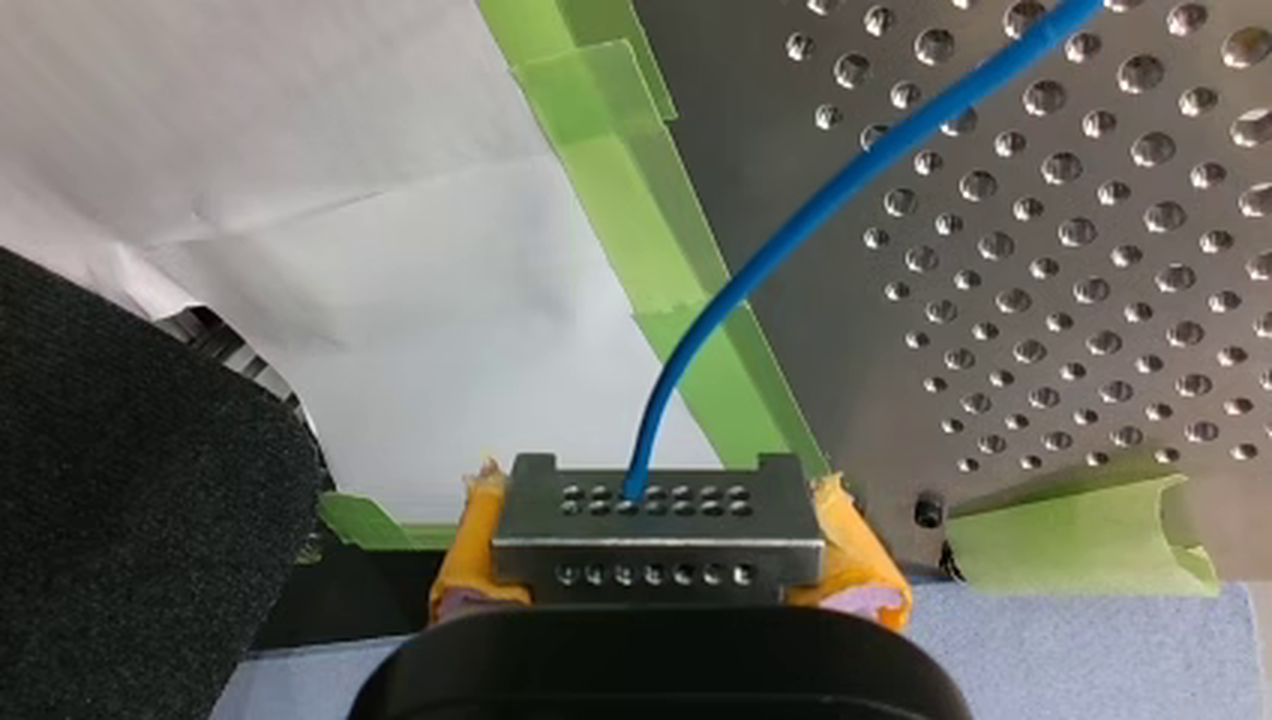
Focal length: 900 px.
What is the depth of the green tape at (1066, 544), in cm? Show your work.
Physical size: about 7.3 cm
Edge pixels: (949, 531), (1165, 535)
Size in pixels = sqrt((1165 - 949)^2 + (535 - 531)^2) = 216 px
Distance = focal length * physical size / size in pixels = 900 * 7.3 / 216 = 30.4 cm
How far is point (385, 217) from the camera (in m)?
0.34
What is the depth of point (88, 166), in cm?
39.5
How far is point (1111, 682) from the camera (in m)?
0.38
